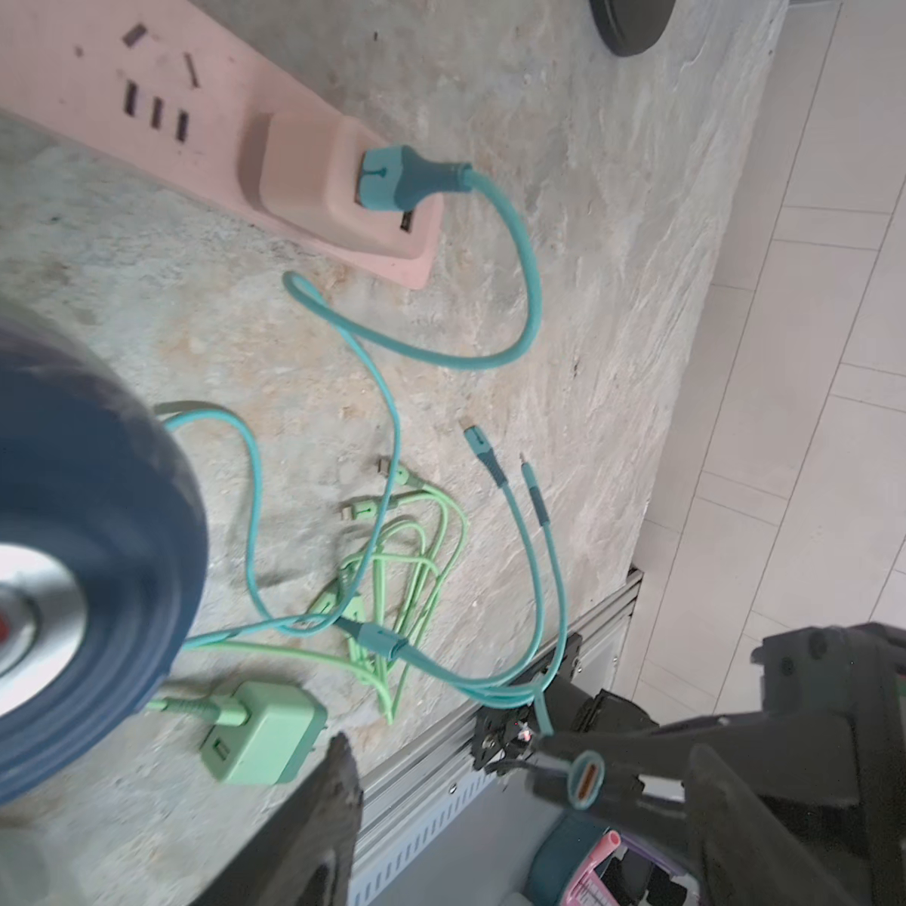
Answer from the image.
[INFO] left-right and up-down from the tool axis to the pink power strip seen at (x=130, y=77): 10.3 cm left; 11.6 cm up
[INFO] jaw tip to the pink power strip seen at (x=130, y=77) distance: 18.4 cm
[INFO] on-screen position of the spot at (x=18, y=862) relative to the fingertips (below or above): below
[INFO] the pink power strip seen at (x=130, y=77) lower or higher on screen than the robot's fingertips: higher
